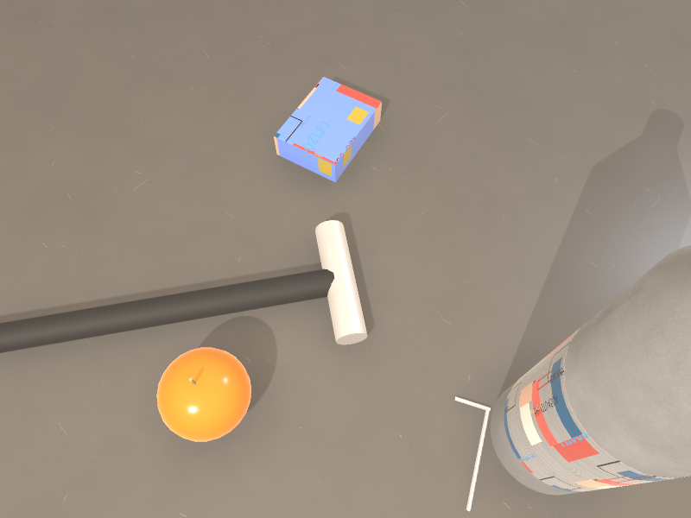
Input: Let me know the depth of pixel (440, 154).
Output: About 537 mm
Input: How far does the camera sit from the hammer at pixel (211, 303)?
Output: About 432 mm
Input: What's the depth to pixel (234, 455)?
Output: About 399 mm
Input: Tell me how far into the scene the box at pixel (328, 129) sits, measured from the camera.
Output: About 513 mm
